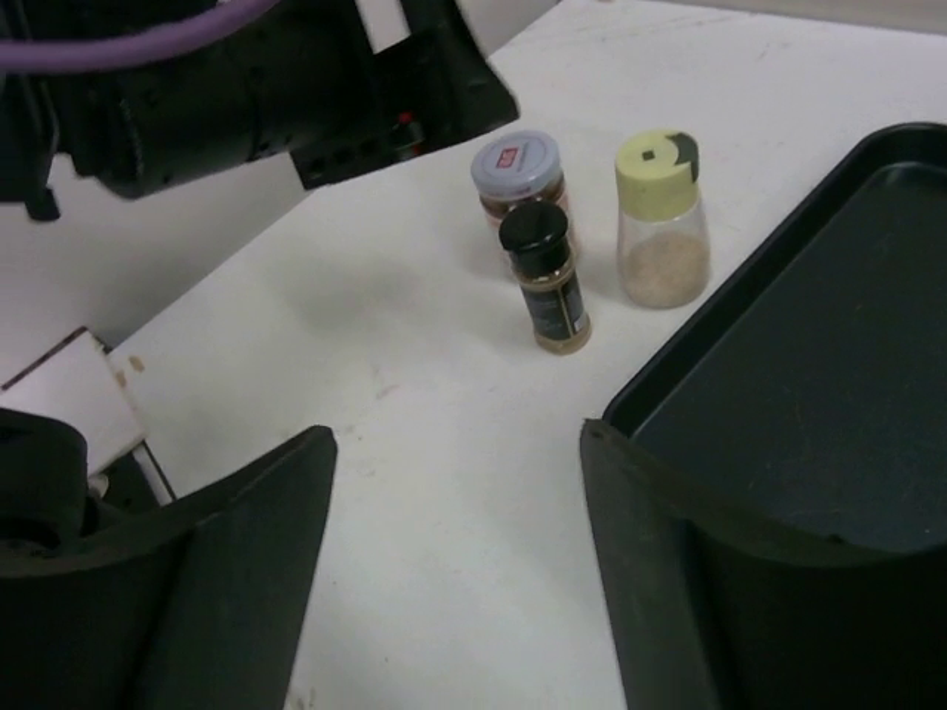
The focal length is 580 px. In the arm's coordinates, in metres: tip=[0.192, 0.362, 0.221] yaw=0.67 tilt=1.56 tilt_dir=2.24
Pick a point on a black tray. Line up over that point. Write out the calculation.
Black tray: at (796, 392)
Spot straight below the gripper: (582, 635)
Gap right in the image ~ 0.143 m
Gap up in the image ~ 0.120 m
Image right, in the arm's axes = (cos(yaw), sin(yaw)) = (cos(0.67), sin(0.67)) = (0.784, 0.621)
Image up, in the arm's axes = (-sin(yaw), cos(yaw)) = (-0.621, 0.784)
Move = gap right * image right + gap up * image up = 0.143 * (0.784, 0.621) + 0.120 * (-0.621, 0.784) = (0.038, 0.183) m
Target = tip + move = (0.192, 0.362) + (0.038, 0.183) = (0.230, 0.545) m
Distance to move = sqrt(0.038**2 + 0.183**2) = 0.187 m
Lined up before the move (within 0.02 m)? 0.187 >= 0.02, so no
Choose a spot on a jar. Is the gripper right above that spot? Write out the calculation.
Jar: at (518, 169)
Spot straight below the gripper: (582, 635)
Gap right in the image ~ 0.007 m (measured parallel to the ground, though from here the point appears left of the landing spot)
Gap up in the image ~ 0.265 m
Image right, in the arm's axes = (cos(yaw), sin(yaw)) = (cos(0.67), sin(0.67)) = (0.784, 0.621)
Image up, in the arm's axes = (-sin(yaw), cos(yaw)) = (-0.621, 0.784)
Move = gap right * image right + gap up * image up = 0.007 * (0.784, 0.621) + 0.265 * (-0.621, 0.784) = (-0.159, 0.212) m
Target = tip + move = (0.192, 0.362) + (-0.159, 0.212) = (0.033, 0.574) m
Distance to move = sqrt((-0.159)**2 + 0.212**2) = 0.265 m
Lined up (within 0.02 m)? 0.265 >= 0.02, so no
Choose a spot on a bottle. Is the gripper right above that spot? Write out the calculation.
Bottle: at (662, 225)
Spot straight below the gripper: (582, 635)
Gap right in the image ~ 0.087 m
Gap up in the image ~ 0.205 m
Image right, in the arm's axes = (cos(yaw), sin(yaw)) = (cos(0.67), sin(0.67)) = (0.784, 0.621)
Image up, in the arm's axes = (-sin(yaw), cos(yaw)) = (-0.621, 0.784)
Move = gap right * image right + gap up * image up = 0.087 * (0.784, 0.621) + 0.205 * (-0.621, 0.784) = (-0.059, 0.215) m
Target = tip + move = (0.192, 0.362) + (-0.059, 0.215) = (0.133, 0.577) m
Distance to move = sqrt((-0.059)**2 + 0.215**2) = 0.223 m
Lined up (within 0.02 m)? 0.223 >= 0.02, so no
